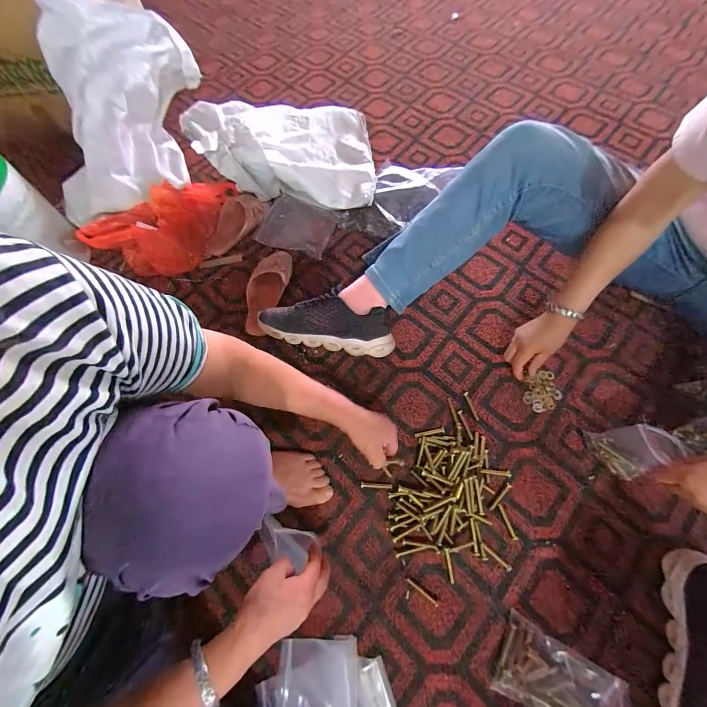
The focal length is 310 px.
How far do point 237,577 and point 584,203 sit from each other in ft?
2.715

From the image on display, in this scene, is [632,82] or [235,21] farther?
[235,21]

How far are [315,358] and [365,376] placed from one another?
0.109 metres

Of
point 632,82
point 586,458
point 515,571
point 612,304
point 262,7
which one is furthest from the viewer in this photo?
point 262,7

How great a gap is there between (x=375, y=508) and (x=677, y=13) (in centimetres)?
183.9

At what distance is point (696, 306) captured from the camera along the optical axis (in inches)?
20.83

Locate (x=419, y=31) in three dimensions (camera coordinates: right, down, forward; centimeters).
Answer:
(22.0, -107.4, 103.3)

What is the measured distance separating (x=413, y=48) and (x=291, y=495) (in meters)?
1.330

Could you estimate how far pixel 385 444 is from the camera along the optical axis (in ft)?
1.584

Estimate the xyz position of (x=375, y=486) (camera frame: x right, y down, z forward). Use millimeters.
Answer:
(38, 227, 528)

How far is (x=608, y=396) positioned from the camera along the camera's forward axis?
1.846 ft

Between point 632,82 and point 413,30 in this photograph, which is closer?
point 632,82

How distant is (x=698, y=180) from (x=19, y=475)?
0.780 meters

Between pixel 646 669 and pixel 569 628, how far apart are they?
9.3cm

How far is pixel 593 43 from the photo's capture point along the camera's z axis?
97.3 cm

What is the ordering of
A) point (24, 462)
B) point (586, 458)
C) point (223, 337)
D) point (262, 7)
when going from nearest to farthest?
point (24, 462), point (223, 337), point (586, 458), point (262, 7)

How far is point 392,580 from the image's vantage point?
48.0 cm

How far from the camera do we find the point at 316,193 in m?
0.661

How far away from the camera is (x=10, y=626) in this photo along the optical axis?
177mm

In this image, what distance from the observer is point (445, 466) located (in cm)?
52.3

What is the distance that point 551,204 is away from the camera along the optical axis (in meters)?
0.515

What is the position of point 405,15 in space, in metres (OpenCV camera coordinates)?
(0.180, -1.183, 1.085)

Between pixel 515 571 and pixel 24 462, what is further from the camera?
pixel 515 571
